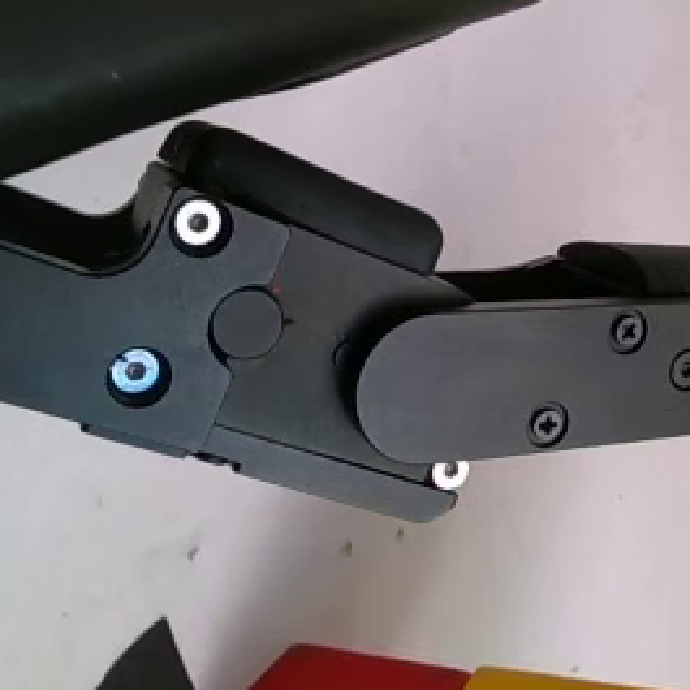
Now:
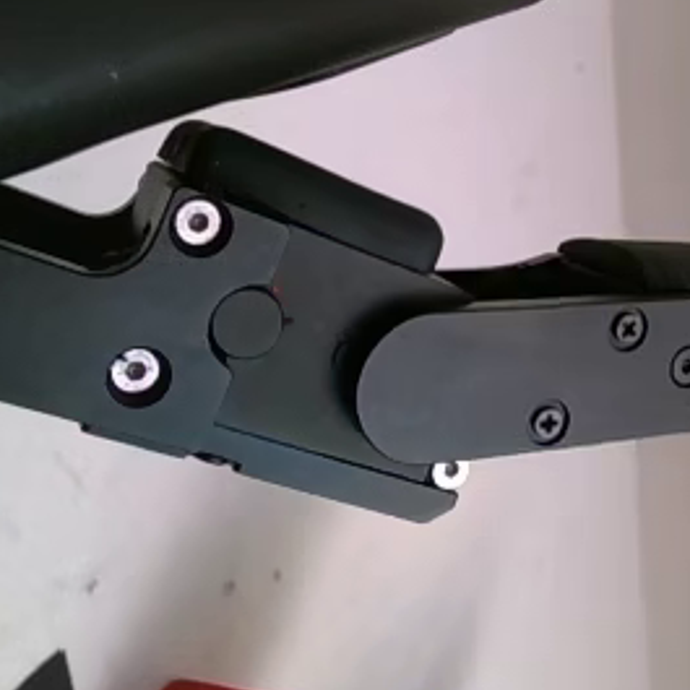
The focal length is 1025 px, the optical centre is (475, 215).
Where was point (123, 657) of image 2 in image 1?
[235, 623]
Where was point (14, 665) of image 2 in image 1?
[112, 635]
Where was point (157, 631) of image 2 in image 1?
[270, 595]
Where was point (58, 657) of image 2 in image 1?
[160, 626]
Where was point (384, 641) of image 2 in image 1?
[528, 596]
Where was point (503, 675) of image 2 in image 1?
[667, 625]
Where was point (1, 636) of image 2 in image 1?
[94, 607]
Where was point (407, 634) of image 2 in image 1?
[554, 586]
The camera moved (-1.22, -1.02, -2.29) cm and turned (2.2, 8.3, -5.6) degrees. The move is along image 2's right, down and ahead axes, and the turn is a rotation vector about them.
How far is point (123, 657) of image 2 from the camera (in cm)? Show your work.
In image 1: (235, 623)
Lens distortion: small
With the camera's turn undone = (235, 623) rotated by (-2.2, -8.3, 5.6) degrees = (22, 656)
Parallax in x = 22 - 123 = -101 px
Pixels from centre = 22 - 475 = -453 px
Depth = (focal length * move right - pixels from centre * move ahead) / parallax = (1025 * (-1.22) - (-453) * (-2.29)) / (-101) = (-1250.5 - 1037.37) / (-101) = -2287.87 / (-101) = 22.7 cm
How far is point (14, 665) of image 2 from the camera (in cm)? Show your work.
In image 1: (112, 635)
Lens distortion: small
With the camera's turn undone = (112, 635) rotated by (-2.2, -8.3, 5.6) degrees = (-119, 664)
Parallax in x = -119 - 14 = -133 px
Pixels from centre = -119 - 475 = -594 px
Depth = (focal length * move right - pixels from centre * move ahead) / parallax = (1025 * (-1.22) - (-594) * (-2.29)) / (-133) = (-1250.5 - 1360.26) / (-133) = -2610.76 / (-133) = 19.6 cm
